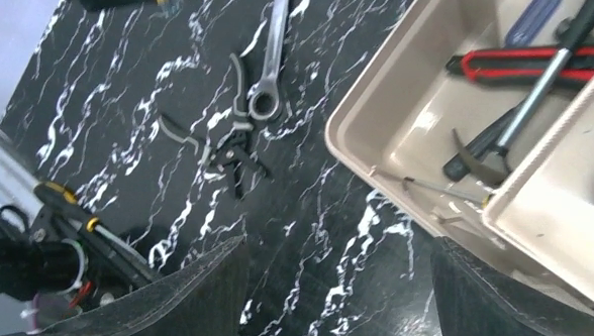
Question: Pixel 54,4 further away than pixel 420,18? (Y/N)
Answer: Y

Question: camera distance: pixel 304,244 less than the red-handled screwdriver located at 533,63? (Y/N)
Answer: N

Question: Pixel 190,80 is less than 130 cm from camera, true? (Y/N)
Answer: Y

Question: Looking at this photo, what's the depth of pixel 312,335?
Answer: Approx. 42.4 cm

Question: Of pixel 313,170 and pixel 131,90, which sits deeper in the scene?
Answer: Pixel 131,90

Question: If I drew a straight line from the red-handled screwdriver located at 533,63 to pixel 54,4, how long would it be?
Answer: Approx. 66.8 cm

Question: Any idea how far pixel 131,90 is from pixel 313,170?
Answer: Approx. 28.5 cm

